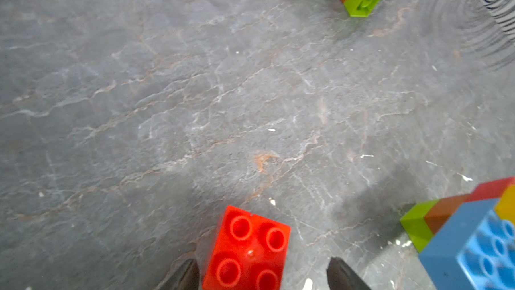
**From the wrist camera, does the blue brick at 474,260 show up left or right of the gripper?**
Right.

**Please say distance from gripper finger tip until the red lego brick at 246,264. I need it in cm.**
2.3 centimetres.

